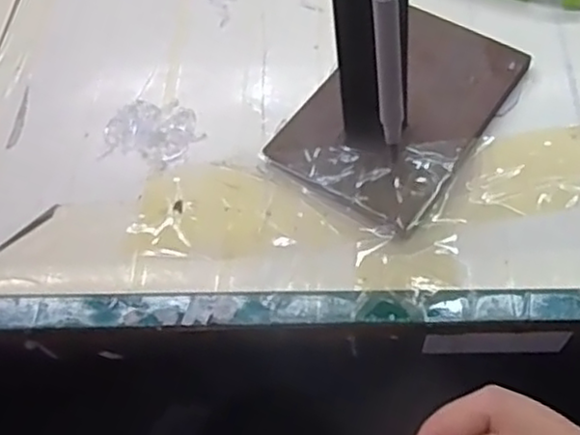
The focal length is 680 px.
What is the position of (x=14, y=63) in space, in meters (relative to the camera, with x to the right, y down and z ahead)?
(-0.188, -0.107, 0.478)

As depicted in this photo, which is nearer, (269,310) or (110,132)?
(269,310)

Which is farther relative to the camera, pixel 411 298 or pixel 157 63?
pixel 157 63

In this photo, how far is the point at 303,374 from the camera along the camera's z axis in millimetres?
550

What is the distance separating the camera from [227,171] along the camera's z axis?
16.14 inches

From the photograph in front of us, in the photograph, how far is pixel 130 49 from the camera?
0.467 meters

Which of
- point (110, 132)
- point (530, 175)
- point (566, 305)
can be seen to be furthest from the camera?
point (110, 132)

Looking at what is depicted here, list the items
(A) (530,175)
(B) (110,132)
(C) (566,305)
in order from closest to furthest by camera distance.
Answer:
(C) (566,305) → (A) (530,175) → (B) (110,132)

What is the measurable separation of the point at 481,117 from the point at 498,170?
0.036m

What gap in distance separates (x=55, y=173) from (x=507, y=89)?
0.919ft

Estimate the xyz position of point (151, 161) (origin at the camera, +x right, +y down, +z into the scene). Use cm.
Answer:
(-8.3, -3.5, 42.0)

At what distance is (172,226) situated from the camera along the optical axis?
0.399 metres

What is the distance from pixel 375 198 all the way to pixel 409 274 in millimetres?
46

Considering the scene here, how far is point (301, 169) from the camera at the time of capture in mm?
394

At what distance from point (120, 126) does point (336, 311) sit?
0.184m

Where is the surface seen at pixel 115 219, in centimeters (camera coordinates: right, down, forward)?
(-9.9, 0.0, 40.5)

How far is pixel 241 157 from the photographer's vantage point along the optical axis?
41.3 centimetres

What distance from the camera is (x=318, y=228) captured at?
385 millimetres

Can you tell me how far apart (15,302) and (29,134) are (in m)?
0.115

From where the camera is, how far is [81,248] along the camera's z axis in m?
0.400

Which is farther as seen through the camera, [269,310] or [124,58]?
[124,58]

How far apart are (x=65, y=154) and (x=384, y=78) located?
0.788 ft

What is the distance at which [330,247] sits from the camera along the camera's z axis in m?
0.379
